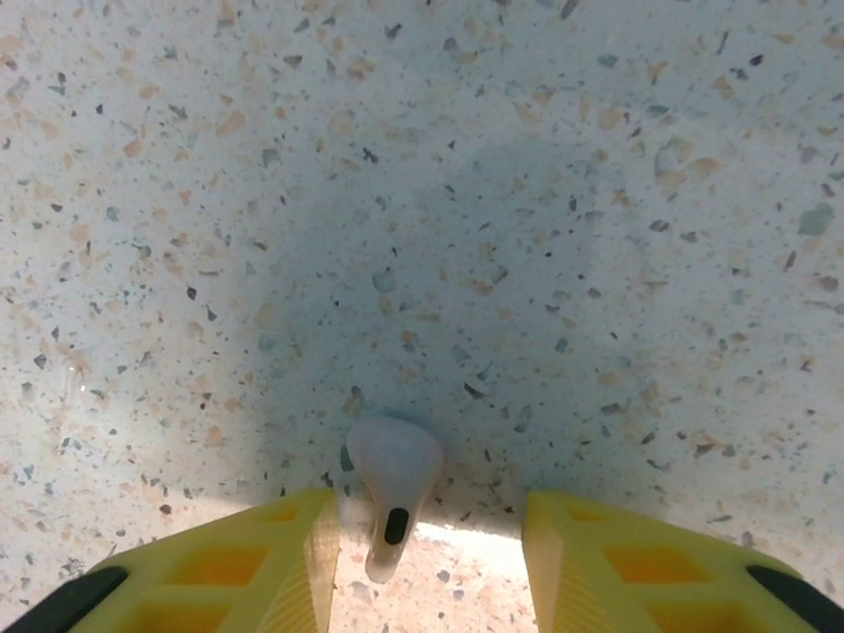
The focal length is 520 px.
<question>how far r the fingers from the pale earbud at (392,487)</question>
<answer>The gap is 13 mm.</answer>
